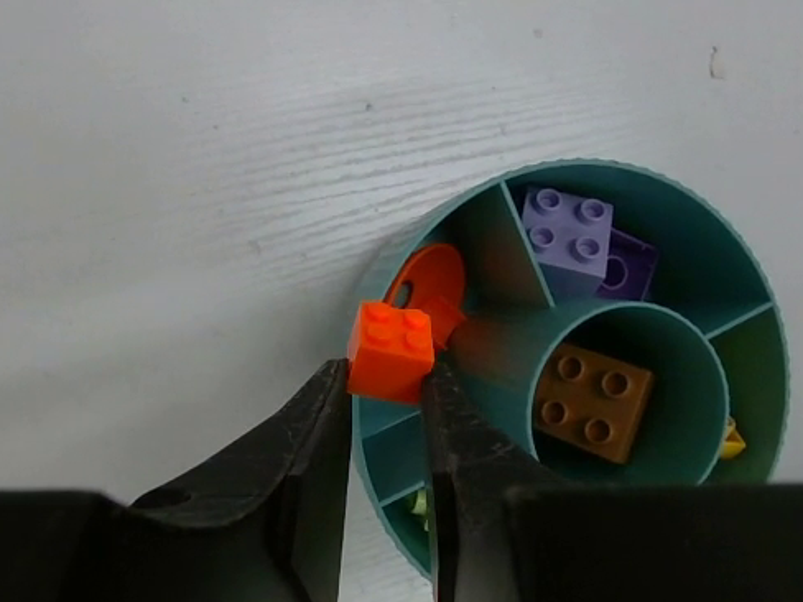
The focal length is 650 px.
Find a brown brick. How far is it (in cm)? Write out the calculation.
Location: (593, 400)
Edges: (574, 446), (605, 356)
Apparent size = √((605 - 574)² + (446 - 356)²) = 95 px
Actual size ≈ 3.1 cm
Distance = focal length · actual size / apparent size = 650 · 3.1 / 95 = 21.2 cm
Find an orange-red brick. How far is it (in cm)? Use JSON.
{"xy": [390, 349], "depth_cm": 13.8}
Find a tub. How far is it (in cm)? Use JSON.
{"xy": [652, 176], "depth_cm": 20.1}
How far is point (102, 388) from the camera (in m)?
0.259
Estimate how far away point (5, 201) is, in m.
0.248
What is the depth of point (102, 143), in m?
0.254
